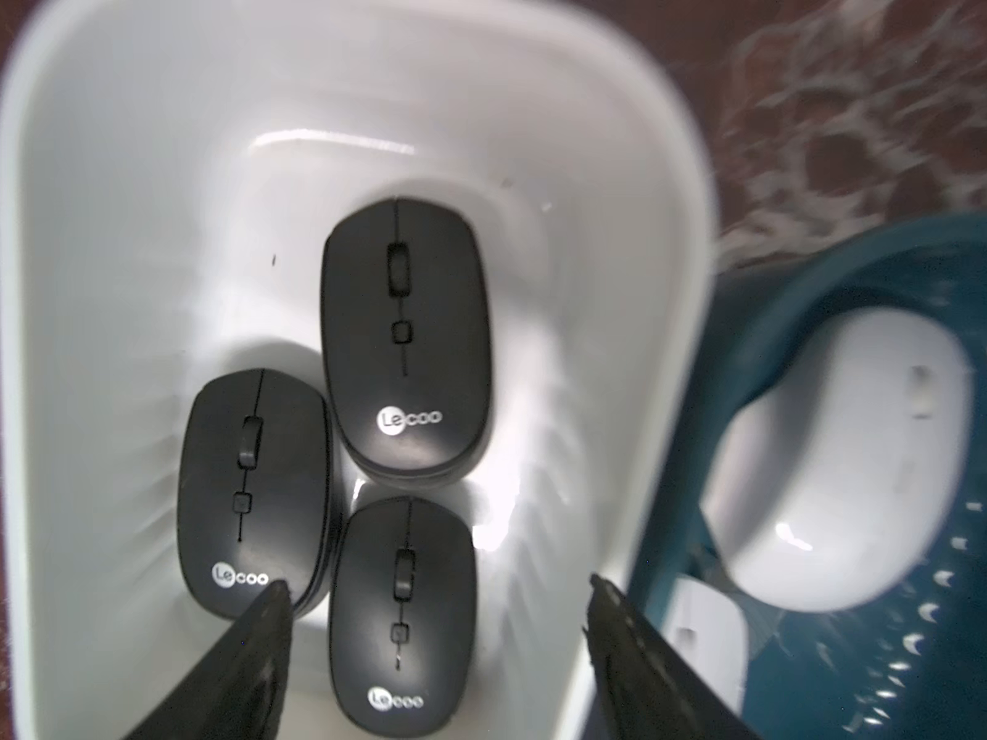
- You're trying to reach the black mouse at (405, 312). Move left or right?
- Left
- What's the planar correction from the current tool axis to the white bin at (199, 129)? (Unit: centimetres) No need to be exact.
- 8 cm to the left, 9 cm up
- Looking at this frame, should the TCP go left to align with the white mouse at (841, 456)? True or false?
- False
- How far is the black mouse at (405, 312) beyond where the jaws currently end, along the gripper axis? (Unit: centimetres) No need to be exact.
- Around 6 cm
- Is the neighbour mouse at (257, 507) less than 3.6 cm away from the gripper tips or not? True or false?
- False
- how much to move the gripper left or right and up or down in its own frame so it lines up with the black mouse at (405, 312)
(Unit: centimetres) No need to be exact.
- 1 cm to the left, 4 cm up
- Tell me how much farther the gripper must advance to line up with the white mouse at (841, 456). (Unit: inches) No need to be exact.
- Around 2 in
